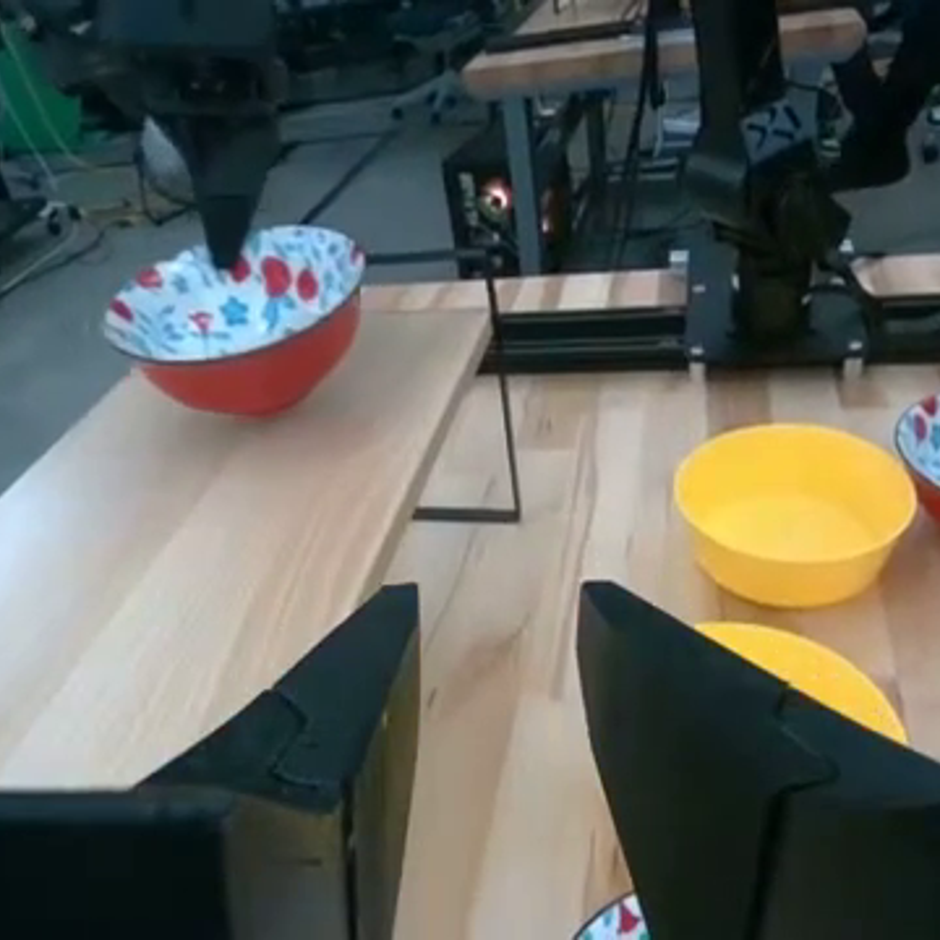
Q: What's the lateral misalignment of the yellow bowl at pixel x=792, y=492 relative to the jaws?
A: 20.3 centimeters to the right
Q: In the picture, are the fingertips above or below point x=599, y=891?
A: above
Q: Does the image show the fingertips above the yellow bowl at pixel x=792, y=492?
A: no
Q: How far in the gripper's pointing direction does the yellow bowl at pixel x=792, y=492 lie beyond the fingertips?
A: 36.8 centimeters
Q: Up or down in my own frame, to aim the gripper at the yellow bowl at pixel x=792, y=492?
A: down
